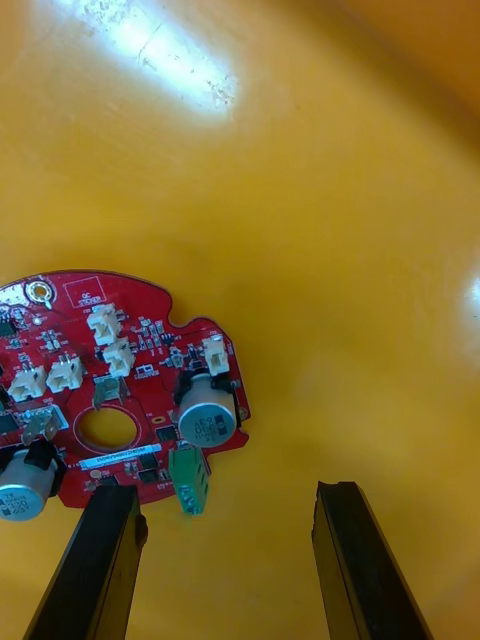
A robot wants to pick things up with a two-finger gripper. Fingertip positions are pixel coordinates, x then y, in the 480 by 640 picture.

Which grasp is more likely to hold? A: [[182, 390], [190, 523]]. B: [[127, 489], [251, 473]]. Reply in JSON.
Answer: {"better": "B", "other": "blocked"}

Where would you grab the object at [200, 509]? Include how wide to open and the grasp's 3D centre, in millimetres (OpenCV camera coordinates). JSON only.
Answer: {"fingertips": [[145, 486], [236, 460]], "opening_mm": 32, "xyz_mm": [-13, 55, 131]}

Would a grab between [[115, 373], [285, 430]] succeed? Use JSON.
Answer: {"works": true}

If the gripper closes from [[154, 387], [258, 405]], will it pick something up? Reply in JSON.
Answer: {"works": true}

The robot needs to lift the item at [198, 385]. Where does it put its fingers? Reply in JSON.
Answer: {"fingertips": [[130, 362], [279, 428]]}

